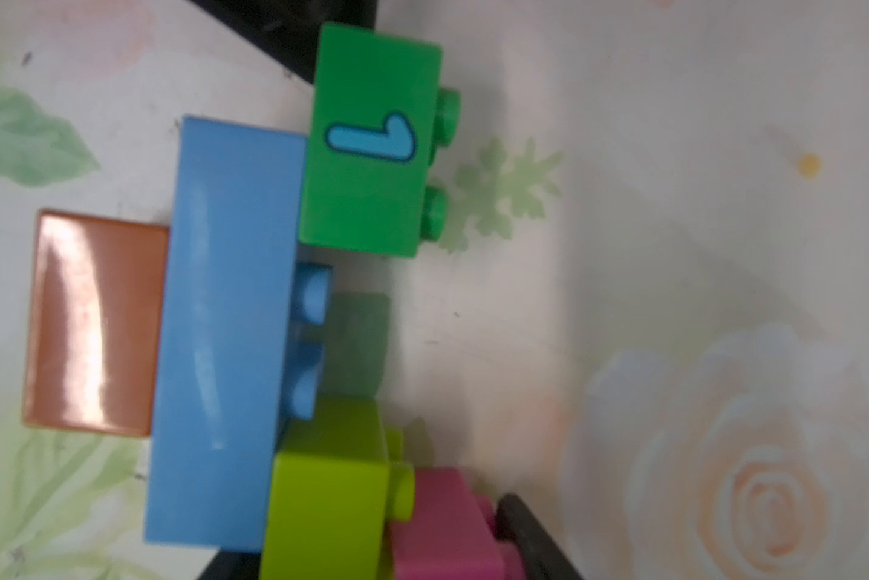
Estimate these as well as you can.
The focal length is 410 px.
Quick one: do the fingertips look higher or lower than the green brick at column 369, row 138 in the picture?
lower

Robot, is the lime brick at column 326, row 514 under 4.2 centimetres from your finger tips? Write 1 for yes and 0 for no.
1

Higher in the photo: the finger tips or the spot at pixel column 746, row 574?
the finger tips

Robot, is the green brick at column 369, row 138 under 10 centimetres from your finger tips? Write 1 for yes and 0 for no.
1

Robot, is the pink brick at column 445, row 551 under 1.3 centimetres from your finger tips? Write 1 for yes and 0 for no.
0

